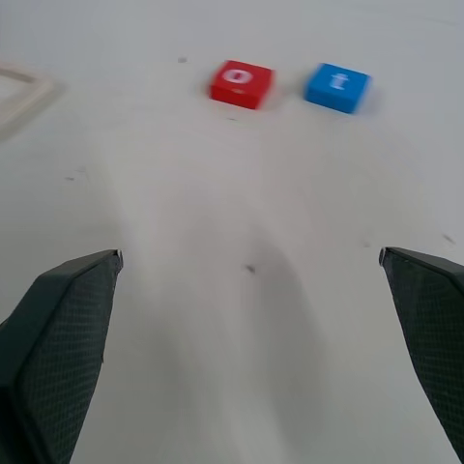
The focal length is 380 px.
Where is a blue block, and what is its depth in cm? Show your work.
Position in the image: (334, 87)
Edges: (310, 80), (361, 95)
Apparent span = sqrt((361 - 310)^2 + (95 - 80)^2) = 53 px
Real span: about 3.1 cm
Depth = focal length * real span / apparent span = 380 * 3.1 / 53 = 22.2 cm
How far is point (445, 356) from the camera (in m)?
0.07
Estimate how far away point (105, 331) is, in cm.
9.3
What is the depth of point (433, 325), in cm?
7.8
